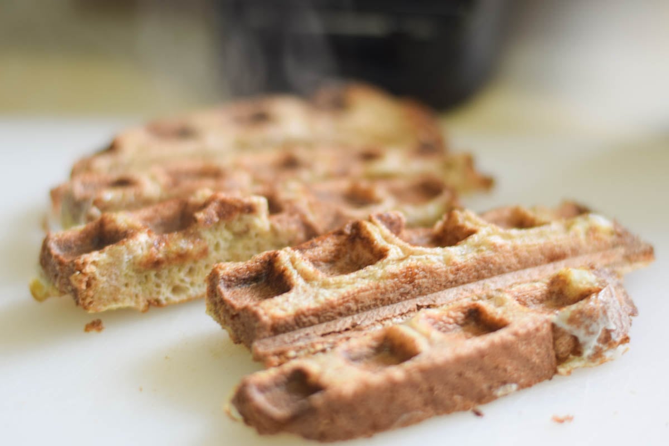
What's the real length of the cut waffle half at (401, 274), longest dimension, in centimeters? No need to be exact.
~12 centimeters
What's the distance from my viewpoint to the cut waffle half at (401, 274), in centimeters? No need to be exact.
~26 centimeters
